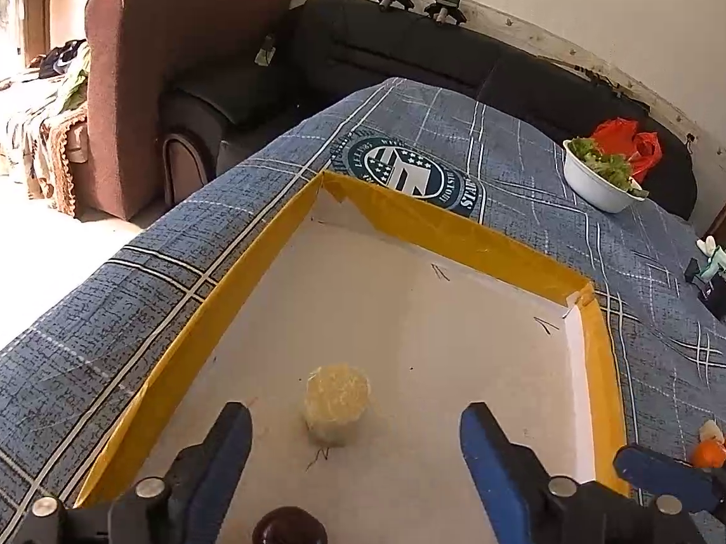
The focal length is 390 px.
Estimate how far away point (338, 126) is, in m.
0.41
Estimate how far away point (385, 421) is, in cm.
19.7
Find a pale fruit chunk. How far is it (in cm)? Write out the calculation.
Position in the image: (335, 401)
Endpoints: (328, 446), (342, 363)
Size in the image = sqrt((342 - 328)^2 + (446 - 363)^2) = 84 px
Actual size: about 3.9 cm
Depth = focal length * actual size / size in the image = 390 * 3.9 / 84 = 18.1 cm
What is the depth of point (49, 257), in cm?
109.1
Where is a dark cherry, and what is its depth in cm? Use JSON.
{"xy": [289, 536], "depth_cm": 12.8}
